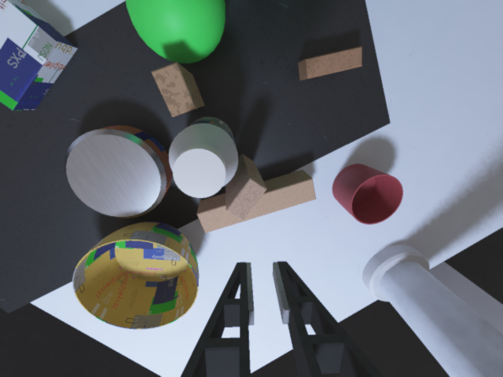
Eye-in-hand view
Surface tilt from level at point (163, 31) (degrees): 37
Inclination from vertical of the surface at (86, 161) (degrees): 90
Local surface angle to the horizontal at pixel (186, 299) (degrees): 83
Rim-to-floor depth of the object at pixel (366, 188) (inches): 1.6
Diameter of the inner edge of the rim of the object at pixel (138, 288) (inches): 4.4
